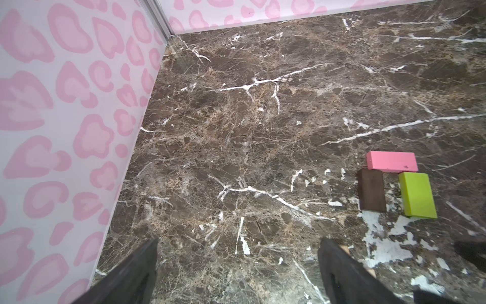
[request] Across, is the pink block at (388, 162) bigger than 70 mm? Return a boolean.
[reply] False
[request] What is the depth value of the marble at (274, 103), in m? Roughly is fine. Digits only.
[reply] 0.37
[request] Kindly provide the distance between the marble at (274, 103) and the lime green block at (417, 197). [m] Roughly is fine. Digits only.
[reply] 0.27
